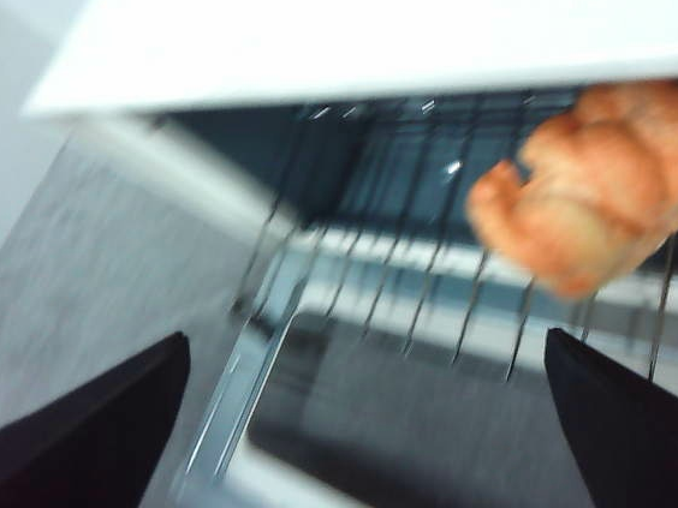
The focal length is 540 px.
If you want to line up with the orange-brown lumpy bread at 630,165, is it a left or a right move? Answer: Right
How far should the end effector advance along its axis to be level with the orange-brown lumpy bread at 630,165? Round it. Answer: About 2 inches
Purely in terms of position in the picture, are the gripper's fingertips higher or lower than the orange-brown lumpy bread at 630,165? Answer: Lower
